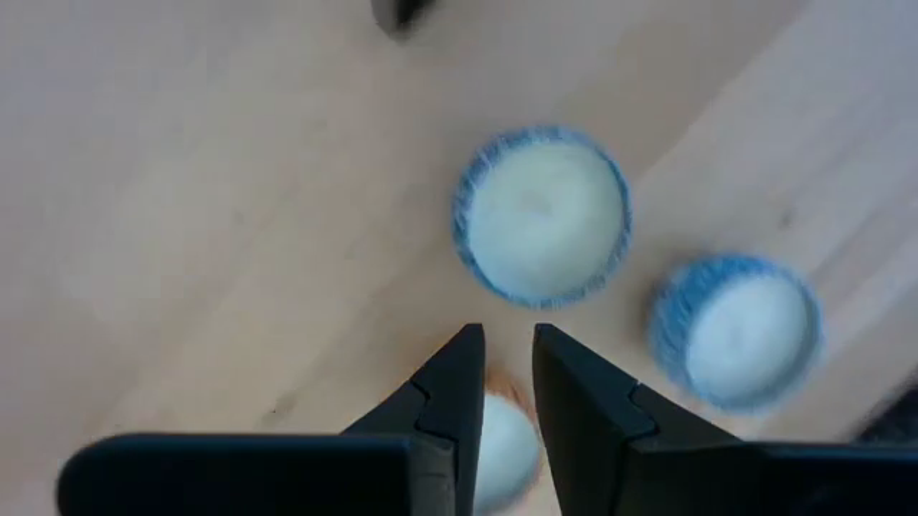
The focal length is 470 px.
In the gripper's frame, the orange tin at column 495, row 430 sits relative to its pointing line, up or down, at 6.1 centimetres down.
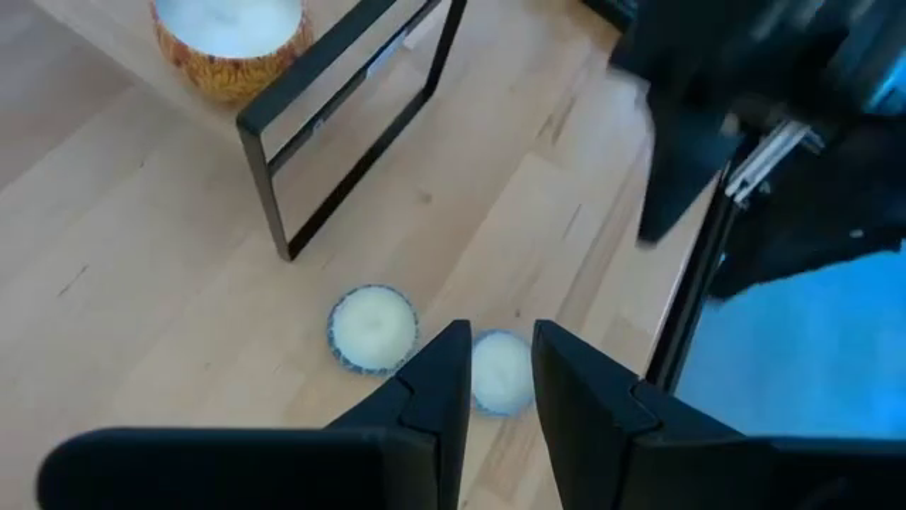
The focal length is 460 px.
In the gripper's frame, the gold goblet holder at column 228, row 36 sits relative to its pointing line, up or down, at 7.8 centimetres up.
